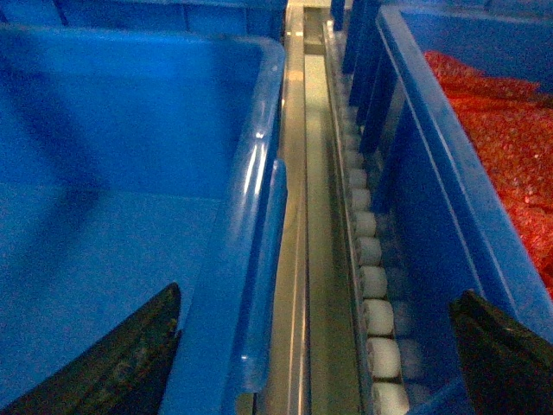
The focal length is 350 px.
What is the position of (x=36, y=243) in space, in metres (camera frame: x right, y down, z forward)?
(-0.228, 0.027, 0.320)

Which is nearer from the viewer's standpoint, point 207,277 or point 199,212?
point 207,277

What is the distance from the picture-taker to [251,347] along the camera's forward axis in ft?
0.36

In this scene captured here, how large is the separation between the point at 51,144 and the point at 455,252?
34.7cm

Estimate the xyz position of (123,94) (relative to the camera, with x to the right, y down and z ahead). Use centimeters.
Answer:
(-12.3, -9.2, 26.5)

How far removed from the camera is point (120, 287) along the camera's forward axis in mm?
292

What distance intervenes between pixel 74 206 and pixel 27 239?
0.05 meters

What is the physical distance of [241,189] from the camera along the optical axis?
13.9 centimetres

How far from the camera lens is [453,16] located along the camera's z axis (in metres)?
0.35

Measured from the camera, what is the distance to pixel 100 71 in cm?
25.2

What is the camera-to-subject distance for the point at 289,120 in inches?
17.56

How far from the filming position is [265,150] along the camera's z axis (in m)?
0.16

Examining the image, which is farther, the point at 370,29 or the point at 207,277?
the point at 370,29

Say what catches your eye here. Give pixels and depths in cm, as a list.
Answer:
- grey rail (298, 216): 33.3 cm

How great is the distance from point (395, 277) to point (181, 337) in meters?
0.25

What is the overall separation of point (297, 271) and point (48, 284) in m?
0.21

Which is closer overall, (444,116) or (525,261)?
(525,261)

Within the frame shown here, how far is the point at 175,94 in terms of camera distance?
25.9 cm
